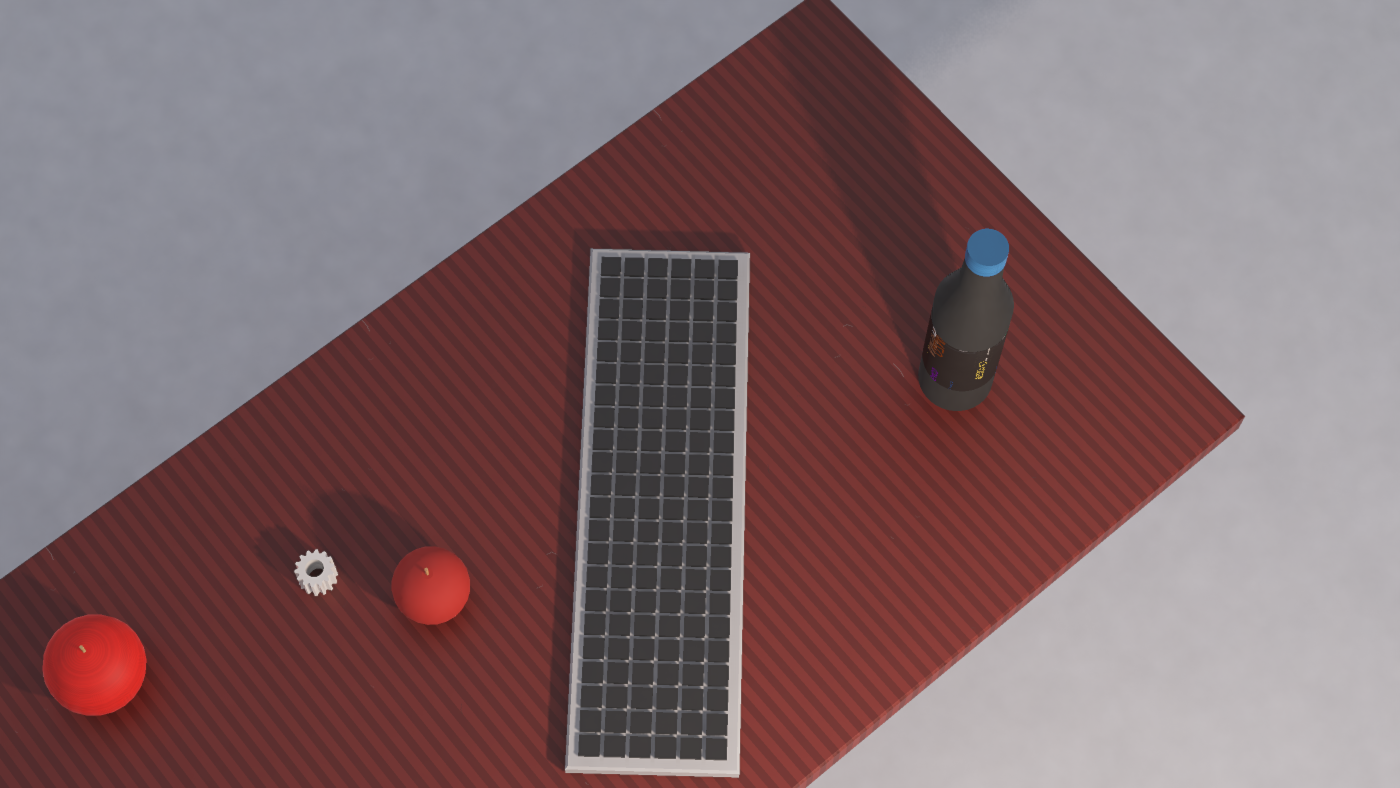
How far is the gear located at (313, 564) from where the picture was taken? Roughly is fine. Reply in plain English. Somewhere near 6 feet.
From this vantage point, how far off is the spot at (598, 116)? Roughly is fine. Reply in plain English. 9 feet, roughly.
depth from camera for the keyboard located at (661, 516)
Roughly is fine. Reply in plain English. Roughly 6 feet.
Work out how far the bottle located at (968, 326) is from the camera's viewpoint. Roughly is fine. Reply in plain English. 6 feet.
Tell me the distance from the viewpoint to the spot at (1312, 401). Roughly is fine. Reply in plain English. The camera is 9 feet from the spot at (1312, 401).
What's the distance from my viewpoint to the spot at (696, 775)? Roughly is fine. Reply in plain English. 6 feet, roughly.
Check whether the distance from the camera to the spot at (649, 682) exceeds 2.5 feet. Return a boolean. true
Compute the norm of the vector from the spot at (598, 116) to the keyboard located at (661, 516). Roughly is fine. Reply in plain English. Close to 3 feet.
